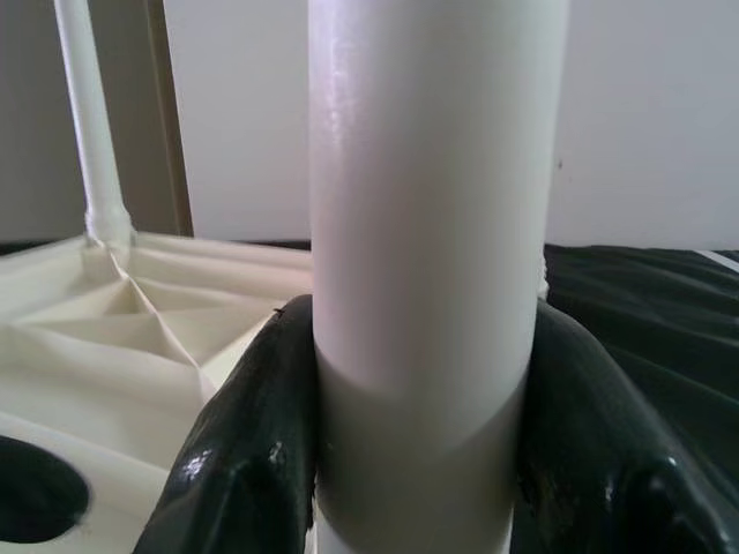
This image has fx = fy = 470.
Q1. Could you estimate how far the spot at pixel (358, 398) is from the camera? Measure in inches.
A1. I'd say 2.6 inches.

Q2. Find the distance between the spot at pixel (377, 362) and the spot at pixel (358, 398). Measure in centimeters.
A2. About 0.7 centimeters, straight-line.

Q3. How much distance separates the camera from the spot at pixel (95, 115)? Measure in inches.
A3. About 18.9 inches from the camera.

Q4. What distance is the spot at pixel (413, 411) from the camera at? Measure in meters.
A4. Close to 0.063 meters.

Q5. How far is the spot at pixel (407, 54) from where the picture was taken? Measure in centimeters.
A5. That's 5.5 centimeters.

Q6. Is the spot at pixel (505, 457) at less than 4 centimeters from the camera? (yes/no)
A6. no

